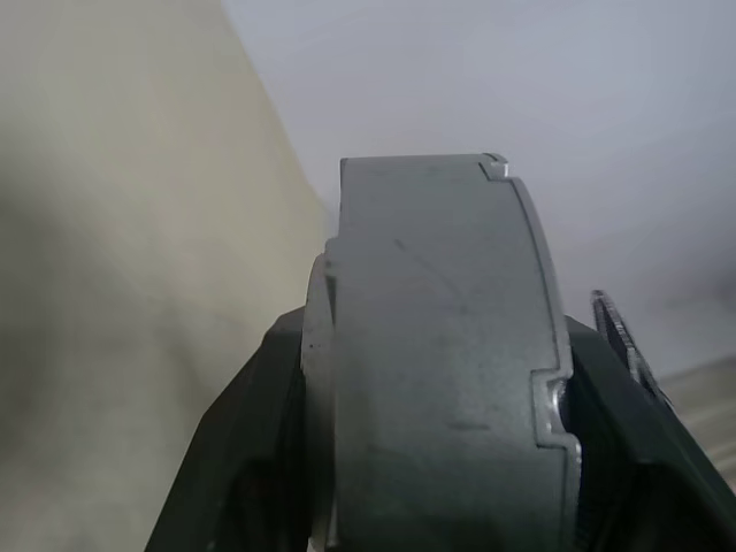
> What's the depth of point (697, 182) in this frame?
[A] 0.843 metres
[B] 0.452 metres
A
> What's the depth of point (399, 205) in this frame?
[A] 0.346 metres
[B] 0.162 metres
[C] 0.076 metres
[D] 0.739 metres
C
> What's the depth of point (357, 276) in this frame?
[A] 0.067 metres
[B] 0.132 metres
A
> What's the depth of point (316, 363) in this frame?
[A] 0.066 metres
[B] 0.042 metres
A
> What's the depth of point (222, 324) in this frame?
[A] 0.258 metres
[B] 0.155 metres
A
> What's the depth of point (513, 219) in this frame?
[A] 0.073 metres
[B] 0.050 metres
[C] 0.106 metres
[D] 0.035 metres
A
